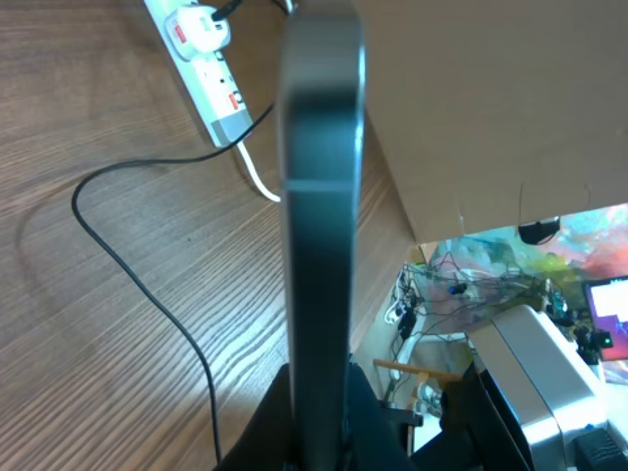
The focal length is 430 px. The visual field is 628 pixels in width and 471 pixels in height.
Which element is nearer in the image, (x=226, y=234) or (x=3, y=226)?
(x=3, y=226)

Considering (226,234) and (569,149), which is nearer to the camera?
(226,234)

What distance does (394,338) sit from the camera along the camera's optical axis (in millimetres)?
2464

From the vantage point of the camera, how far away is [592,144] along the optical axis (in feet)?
2.29

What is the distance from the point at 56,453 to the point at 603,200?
847 millimetres

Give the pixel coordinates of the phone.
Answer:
(322, 224)

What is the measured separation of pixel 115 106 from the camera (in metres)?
0.42

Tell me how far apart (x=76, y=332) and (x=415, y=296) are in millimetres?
2551

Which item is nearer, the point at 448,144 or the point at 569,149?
the point at 569,149

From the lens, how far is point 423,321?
105.52 inches

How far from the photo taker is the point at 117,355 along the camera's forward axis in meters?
0.38

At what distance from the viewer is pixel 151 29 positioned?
0.47 meters

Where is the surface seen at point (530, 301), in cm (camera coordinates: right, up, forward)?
(115.1, -35.1, 221.6)

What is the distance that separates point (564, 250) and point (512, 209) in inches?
67.11

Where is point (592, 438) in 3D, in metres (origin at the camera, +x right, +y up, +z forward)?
(0.076, -0.056, 0.113)

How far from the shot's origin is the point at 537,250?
228.2 cm

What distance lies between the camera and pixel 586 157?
0.71 m

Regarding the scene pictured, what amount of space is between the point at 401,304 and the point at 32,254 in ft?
7.92
